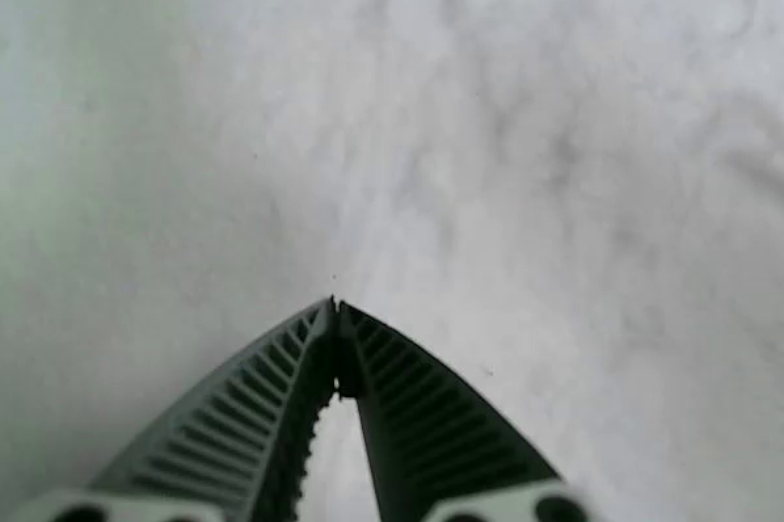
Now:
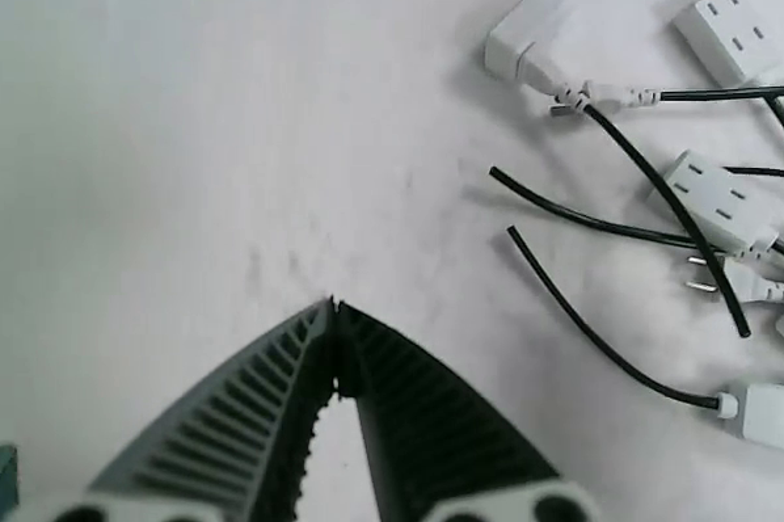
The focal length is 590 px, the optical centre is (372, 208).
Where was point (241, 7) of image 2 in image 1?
out of view
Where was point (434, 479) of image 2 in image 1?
on the gripper
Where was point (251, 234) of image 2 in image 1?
out of view
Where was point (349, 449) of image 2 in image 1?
[513, 345]
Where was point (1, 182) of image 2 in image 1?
out of view
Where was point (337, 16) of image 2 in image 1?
out of view
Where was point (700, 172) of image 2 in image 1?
out of view
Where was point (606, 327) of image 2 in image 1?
out of view
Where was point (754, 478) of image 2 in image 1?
out of view
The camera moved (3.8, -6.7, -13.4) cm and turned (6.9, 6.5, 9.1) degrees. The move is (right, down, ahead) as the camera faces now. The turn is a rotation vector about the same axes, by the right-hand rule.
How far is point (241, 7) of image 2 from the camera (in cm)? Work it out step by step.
Match in image 1: out of view, so can't triangulate
Depth by eye: about 33.7 cm
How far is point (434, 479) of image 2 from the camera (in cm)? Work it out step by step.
Match in image 1: it moves with the camera, so can't triangulate
Depth by eye: about 8.3 cm
